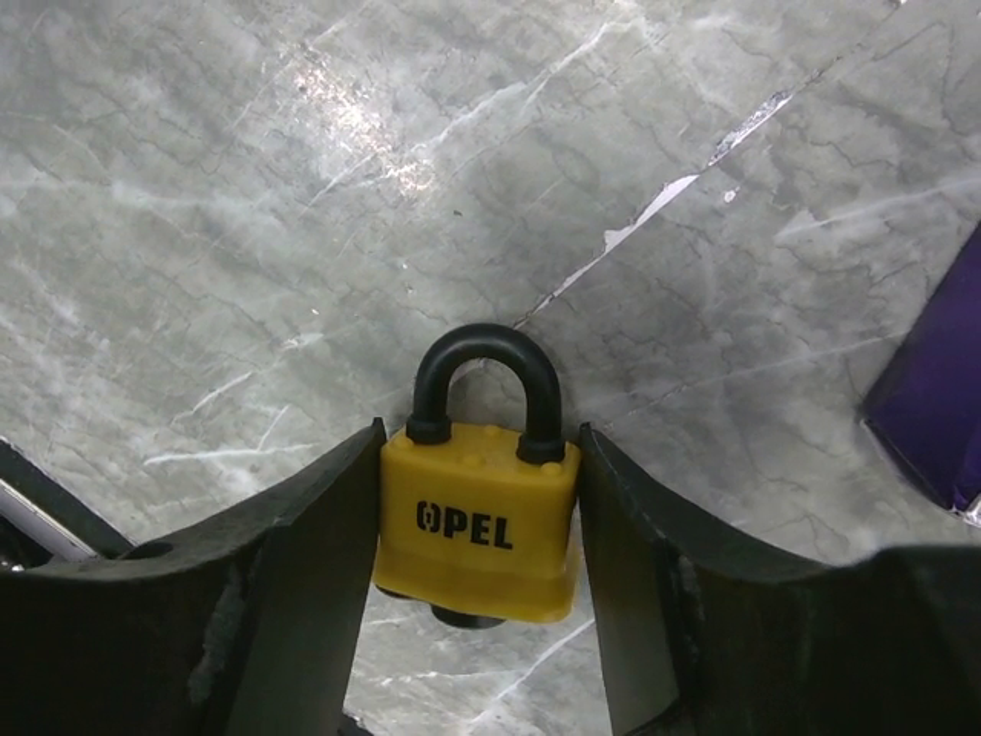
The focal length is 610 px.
the padlock at (479, 499) distance (gripper tips) (centimeters) ... 2.3
